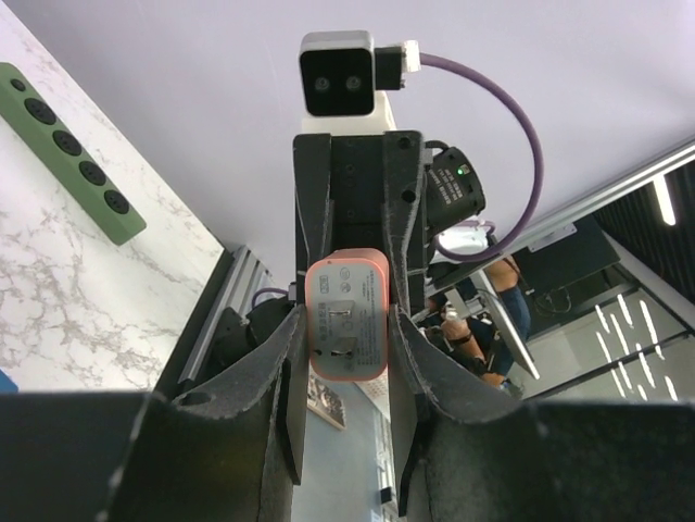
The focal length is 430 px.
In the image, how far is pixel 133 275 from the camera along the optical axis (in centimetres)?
56.1

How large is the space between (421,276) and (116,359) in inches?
15.79

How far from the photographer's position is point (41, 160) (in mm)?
519

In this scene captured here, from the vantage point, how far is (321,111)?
0.255 metres

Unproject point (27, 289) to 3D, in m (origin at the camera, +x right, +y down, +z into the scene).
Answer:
(-0.328, 0.027, 0.424)

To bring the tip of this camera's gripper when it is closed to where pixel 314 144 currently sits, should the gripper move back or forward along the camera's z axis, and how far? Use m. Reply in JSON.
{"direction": "forward", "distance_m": 0.084}

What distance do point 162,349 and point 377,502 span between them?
542 millimetres

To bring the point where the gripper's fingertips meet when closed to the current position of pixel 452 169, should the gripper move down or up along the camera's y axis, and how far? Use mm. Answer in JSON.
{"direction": "up", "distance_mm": 87}

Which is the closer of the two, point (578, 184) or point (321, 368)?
point (321, 368)

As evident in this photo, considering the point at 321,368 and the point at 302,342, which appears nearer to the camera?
the point at 302,342

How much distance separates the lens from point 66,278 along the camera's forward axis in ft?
1.541

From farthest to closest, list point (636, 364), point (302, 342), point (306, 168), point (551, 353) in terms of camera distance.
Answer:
point (551, 353) → point (636, 364) → point (306, 168) → point (302, 342)

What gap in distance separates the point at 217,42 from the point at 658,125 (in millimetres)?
811

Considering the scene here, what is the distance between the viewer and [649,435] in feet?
0.104

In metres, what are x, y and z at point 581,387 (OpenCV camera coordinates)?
(2.261, 1.241, 4.189)

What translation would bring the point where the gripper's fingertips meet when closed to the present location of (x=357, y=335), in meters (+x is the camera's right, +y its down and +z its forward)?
(0.003, 0.006, -0.007)

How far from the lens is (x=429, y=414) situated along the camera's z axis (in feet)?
0.212

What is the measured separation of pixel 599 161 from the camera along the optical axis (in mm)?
821

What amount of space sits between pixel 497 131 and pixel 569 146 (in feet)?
0.483

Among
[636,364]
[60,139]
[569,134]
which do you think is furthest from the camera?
[636,364]

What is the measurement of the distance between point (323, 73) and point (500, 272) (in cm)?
88.6

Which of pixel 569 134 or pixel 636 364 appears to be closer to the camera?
pixel 569 134

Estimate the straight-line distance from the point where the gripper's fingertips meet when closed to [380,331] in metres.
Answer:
0.014

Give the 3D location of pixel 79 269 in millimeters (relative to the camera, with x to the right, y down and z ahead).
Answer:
(-320, 8, 492)

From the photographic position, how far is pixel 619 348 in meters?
4.184

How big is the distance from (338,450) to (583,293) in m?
4.540

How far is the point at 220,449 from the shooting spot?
49 mm
